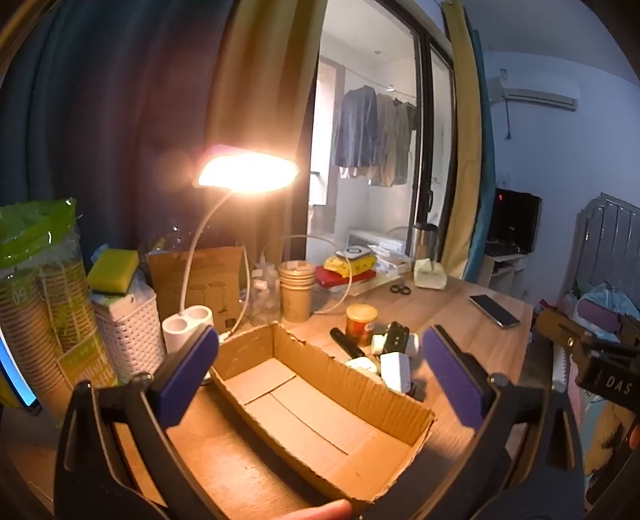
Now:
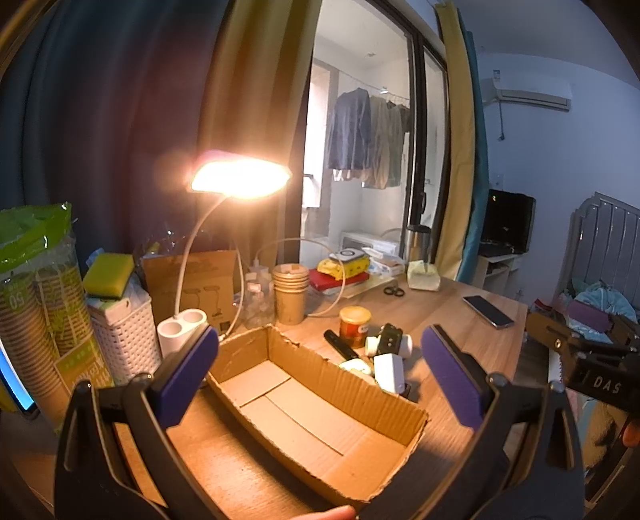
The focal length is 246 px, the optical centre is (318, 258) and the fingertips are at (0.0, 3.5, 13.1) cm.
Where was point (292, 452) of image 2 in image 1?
[297, 451]
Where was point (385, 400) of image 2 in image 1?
[391, 399]
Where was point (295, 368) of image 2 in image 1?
[300, 366]
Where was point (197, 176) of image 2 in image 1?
[204, 171]
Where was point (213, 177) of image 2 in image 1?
[220, 172]
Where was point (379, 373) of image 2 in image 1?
[385, 372]
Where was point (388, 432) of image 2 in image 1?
[394, 431]
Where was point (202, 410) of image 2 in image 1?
[206, 408]
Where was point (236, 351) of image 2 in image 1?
[242, 348]
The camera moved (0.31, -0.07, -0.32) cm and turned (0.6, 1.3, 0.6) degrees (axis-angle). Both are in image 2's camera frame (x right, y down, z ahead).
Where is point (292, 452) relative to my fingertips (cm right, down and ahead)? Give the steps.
In image 1: (297, 451)
Lens distortion: too large to triangulate
Depth ≈ 21.0 cm
Right of the camera ≈ -2.8 cm
Down from the camera ≈ 21.7 cm
Offset = (right, down, depth) − fingertips = (-2.8, 21.7, 21.0) − (0.0, 3.5, 13.1) = (-2.8, 18.2, 7.9) cm
If I closed now, would that point be between the fingertips? no
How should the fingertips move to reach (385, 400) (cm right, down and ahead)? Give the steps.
In image 1: (391, 399)
Lens distortion: too large to triangulate
Depth ≈ 23.3 cm
Right of the camera ≈ 7.5 cm
Down from the camera ≈ 15.8 cm
Offset = (right, down, depth) − fingertips = (7.5, 15.8, 23.3) − (0.0, 3.5, 13.1) = (7.5, 12.3, 10.2) cm
If I closed now, would that point be between the fingertips? no
